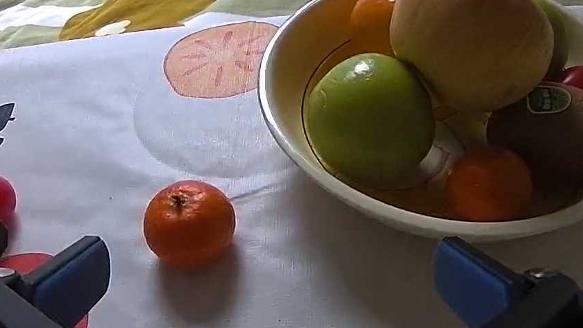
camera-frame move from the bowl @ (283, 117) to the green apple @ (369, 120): 0.034 metres to the right, 0.002 metres down and 0.029 metres back
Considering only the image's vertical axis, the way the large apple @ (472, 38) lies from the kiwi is up.
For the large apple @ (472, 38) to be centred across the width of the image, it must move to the left.
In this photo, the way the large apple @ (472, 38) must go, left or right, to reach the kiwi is right.
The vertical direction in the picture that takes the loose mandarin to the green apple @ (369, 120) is up.
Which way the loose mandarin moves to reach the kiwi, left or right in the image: right.
